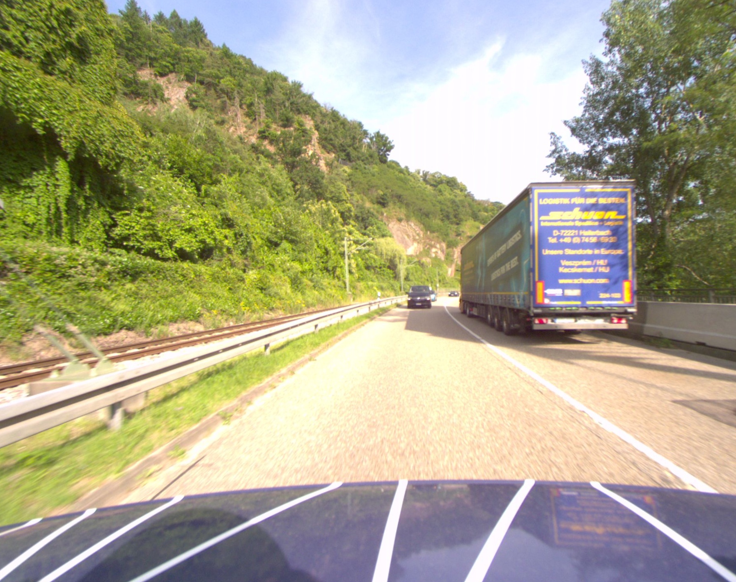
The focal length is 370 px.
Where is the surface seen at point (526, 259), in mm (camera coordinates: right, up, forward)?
(4023, 779, 9051)

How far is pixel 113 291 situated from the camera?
14.0m

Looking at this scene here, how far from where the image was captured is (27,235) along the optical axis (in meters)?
15.6

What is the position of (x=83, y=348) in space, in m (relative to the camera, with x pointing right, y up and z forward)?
(-8.05, -1.65, 11.59)

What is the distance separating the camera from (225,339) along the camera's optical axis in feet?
41.8

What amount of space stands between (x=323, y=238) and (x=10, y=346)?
1359 inches

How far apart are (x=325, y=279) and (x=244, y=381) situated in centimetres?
3259

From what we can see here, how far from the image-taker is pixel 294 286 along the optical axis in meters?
29.4

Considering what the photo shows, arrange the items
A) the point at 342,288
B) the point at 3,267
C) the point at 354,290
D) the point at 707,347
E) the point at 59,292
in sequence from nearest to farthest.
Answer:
the point at 707,347 → the point at 3,267 → the point at 59,292 → the point at 342,288 → the point at 354,290

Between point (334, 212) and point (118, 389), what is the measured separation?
5396 centimetres

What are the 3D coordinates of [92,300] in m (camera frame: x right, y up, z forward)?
(-8.59, -0.31, 12.75)

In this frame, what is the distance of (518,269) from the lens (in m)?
9.80

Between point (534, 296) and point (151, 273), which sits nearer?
point (534, 296)

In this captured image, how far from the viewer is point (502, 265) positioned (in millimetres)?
11770

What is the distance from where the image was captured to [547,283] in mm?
7628

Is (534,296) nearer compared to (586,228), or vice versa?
(586,228)

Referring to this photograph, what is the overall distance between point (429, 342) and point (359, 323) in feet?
18.6

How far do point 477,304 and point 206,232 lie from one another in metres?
15.7

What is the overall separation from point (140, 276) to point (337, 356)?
33.7ft

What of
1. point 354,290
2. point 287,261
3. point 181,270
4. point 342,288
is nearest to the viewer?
point 181,270

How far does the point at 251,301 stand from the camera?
71.4 ft

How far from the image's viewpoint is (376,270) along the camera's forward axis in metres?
78.1

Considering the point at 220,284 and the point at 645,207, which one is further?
the point at 220,284
